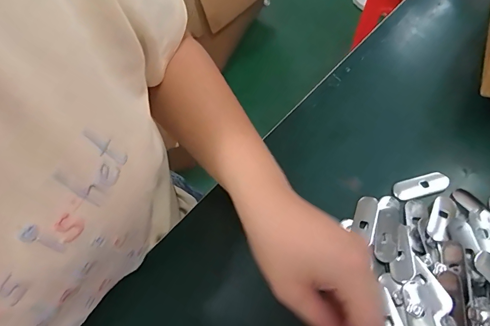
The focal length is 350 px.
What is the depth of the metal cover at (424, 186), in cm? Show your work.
Edges: (393, 193), (449, 178)
Real span: about 5.3 cm
Span in pixels = sqrt((449 - 393)^2 + (193 - 178)^2) = 58 px
Distance from the camera = focal length * real span / span in pixels = 350 * 5.3 / 58 = 32.0 cm
